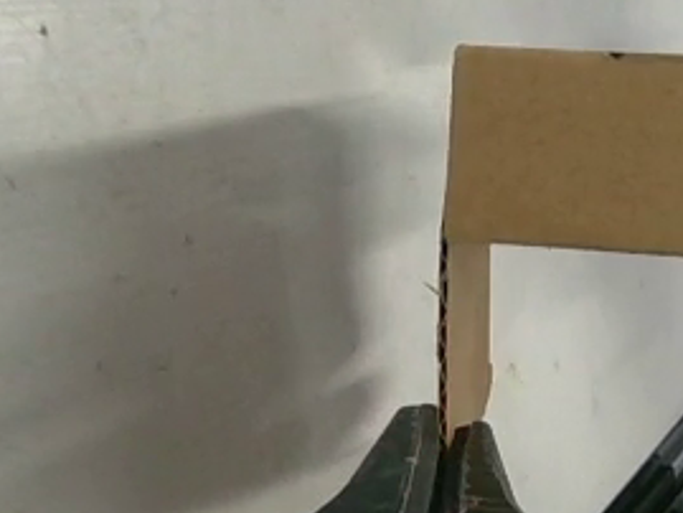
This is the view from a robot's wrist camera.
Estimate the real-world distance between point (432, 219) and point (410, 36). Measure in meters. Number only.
0.062
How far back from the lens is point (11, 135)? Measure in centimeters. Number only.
21.6
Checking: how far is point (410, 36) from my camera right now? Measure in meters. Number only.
0.339
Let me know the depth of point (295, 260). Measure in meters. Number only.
0.290
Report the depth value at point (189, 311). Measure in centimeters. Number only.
25.6
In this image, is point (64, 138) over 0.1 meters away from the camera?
yes
